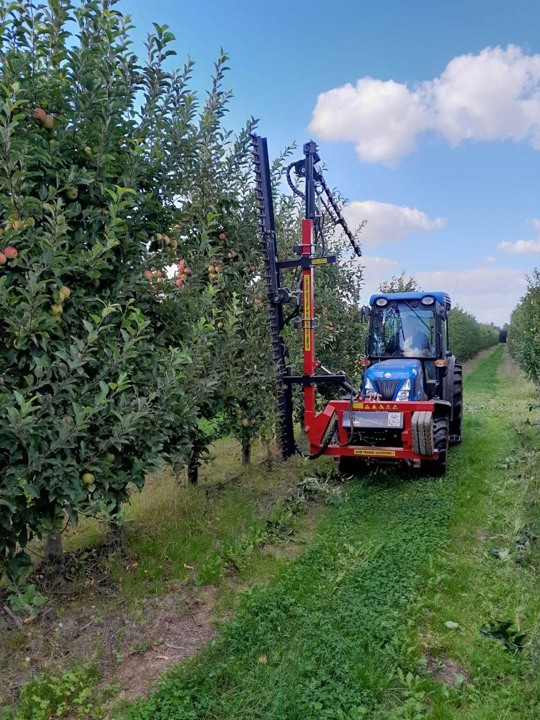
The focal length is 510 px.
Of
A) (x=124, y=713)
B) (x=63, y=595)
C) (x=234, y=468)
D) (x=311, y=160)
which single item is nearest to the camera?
(x=124, y=713)

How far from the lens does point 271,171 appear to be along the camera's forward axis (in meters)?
7.69

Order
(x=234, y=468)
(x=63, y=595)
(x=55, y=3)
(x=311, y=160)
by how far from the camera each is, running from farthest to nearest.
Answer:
(x=234, y=468), (x=311, y=160), (x=63, y=595), (x=55, y=3)

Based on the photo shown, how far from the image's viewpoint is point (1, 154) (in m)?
2.86

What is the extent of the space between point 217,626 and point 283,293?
401 cm

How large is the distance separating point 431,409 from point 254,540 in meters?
2.81

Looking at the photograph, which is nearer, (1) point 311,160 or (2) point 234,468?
(1) point 311,160

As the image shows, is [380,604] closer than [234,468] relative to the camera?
Yes

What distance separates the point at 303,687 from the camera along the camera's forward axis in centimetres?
280

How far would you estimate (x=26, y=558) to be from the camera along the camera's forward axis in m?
3.14

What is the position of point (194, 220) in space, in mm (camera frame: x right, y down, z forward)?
(-869, -1604, 5898)

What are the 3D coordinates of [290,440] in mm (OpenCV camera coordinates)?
(286, 1119, 7145)

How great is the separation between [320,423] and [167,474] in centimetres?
219

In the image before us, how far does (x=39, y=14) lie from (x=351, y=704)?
177 inches

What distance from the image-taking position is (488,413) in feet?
42.4

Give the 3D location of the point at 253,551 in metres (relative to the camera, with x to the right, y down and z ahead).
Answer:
(-0.15, 1.77, 4.73)

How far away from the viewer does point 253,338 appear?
6.37 metres

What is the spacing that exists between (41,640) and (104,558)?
1026mm

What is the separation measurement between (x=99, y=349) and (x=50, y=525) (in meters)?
1.13

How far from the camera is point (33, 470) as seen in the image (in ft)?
9.53

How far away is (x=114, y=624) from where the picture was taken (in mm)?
3537

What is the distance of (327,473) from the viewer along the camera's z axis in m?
7.06
